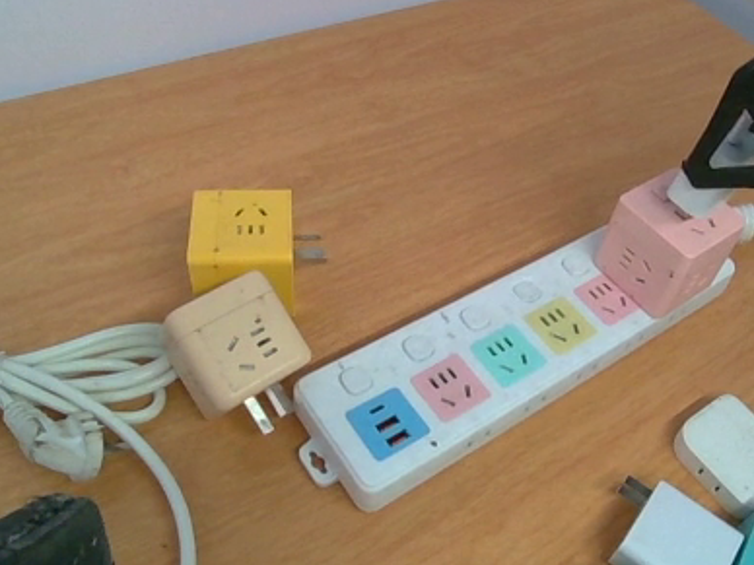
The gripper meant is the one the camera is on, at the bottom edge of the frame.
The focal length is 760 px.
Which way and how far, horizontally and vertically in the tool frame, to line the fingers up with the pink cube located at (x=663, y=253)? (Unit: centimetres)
right by 11.5 centimetres; down by 11.2 centimetres
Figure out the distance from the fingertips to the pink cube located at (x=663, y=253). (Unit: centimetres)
approx. 37.3 centimetres
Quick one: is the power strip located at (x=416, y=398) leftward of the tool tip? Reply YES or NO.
YES
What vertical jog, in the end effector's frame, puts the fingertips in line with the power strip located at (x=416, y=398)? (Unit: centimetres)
down by 17.1 centimetres
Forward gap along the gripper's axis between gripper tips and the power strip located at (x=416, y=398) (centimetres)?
approx. 27.2 centimetres
